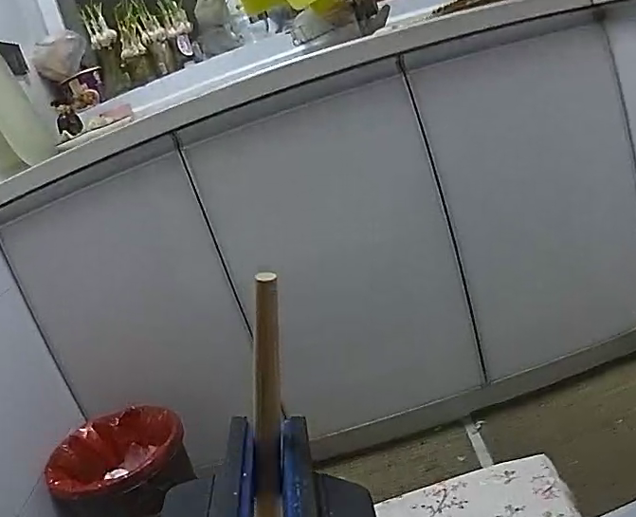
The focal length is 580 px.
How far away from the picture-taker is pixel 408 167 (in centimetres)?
97.5

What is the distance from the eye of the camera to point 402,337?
106.3 centimetres

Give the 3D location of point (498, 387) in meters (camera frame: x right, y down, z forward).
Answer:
(0.361, 0.251, 1.108)

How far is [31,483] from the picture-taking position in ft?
2.745

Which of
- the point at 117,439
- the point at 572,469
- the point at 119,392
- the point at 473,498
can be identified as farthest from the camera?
the point at 119,392

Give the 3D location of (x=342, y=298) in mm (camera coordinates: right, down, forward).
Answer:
(44, 70, 1036)

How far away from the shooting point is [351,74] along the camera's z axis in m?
0.928

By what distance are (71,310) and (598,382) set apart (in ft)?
3.476

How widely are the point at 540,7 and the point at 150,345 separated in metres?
0.929

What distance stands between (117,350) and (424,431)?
2.058 ft

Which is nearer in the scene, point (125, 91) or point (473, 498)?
point (473, 498)

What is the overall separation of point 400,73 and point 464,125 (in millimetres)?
140

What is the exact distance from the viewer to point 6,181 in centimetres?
92.8

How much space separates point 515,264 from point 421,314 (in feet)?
0.647

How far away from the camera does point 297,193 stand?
3.217 ft

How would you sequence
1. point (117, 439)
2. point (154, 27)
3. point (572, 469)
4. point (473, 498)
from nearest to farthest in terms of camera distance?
point (473, 498)
point (572, 469)
point (117, 439)
point (154, 27)

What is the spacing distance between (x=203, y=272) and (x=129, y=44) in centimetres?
78.0

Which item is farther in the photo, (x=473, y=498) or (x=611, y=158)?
(x=611, y=158)

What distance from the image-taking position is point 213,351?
3.459ft

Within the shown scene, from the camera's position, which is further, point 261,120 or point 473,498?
point 261,120

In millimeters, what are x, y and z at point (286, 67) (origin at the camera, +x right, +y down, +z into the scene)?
(-47, -308, 911)

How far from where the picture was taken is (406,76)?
0.932 m

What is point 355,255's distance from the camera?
3.325 ft
